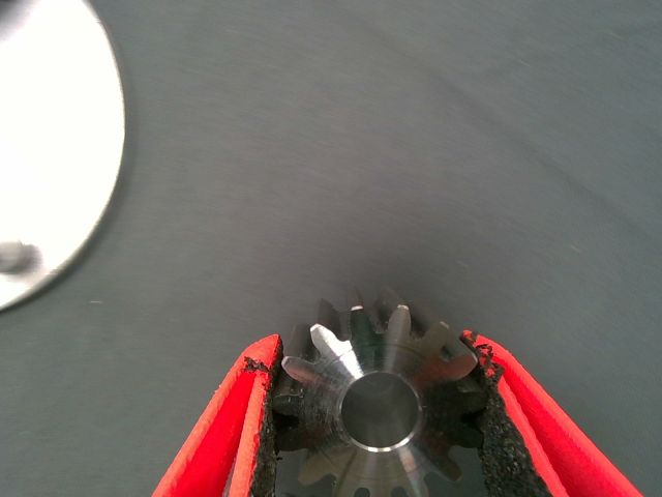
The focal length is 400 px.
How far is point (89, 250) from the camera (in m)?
0.140
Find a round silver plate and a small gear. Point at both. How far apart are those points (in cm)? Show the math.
Round silver plate: pixel (60, 87), depth ≈ 13.2 cm
Small gear: pixel (373, 427), depth ≈ 7.8 cm
Offset in the image plane ≈ 13.4 cm
Depth offset = 13.2 - 7.8 = 5.4 cm
Total distance = √(offset in the image plane² + depth offset²) = √(13.4² + 5.4²) = 14.4 cm
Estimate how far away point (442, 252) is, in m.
0.147
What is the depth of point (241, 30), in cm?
13.9
